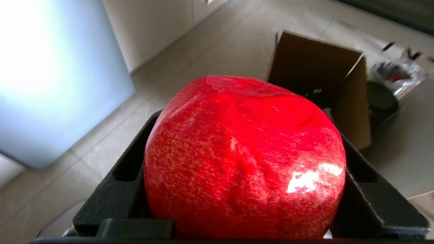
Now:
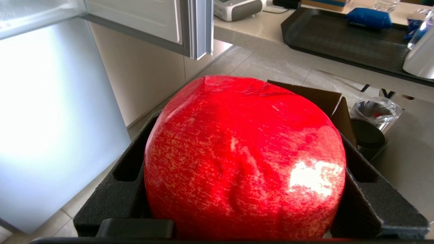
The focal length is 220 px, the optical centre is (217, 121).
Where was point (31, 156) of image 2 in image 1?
[33, 98]
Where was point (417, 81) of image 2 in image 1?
out of view
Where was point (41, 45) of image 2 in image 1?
out of view
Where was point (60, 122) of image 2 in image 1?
[59, 64]
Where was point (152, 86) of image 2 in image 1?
[157, 29]
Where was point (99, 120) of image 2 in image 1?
[100, 64]
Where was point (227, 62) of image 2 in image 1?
[240, 6]
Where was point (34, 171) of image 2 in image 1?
[38, 113]
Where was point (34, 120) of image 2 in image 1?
[31, 60]
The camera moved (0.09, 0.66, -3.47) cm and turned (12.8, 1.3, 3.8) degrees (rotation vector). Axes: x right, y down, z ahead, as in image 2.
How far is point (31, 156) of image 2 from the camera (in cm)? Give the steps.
Same point in image 1: (33, 98)
Lens distortion: small
Without the rotation = (33, 98) rotated by (-12.8, -1.3, -3.8) degrees = (23, 160)
Shift in x = 23 - 31 = -8 px, too small to triangulate
Depth by eye ≈ 83.3 cm
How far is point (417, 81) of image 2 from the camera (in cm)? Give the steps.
Same point in image 1: out of view, so can't triangulate
Depth by eye ≈ 41.9 cm
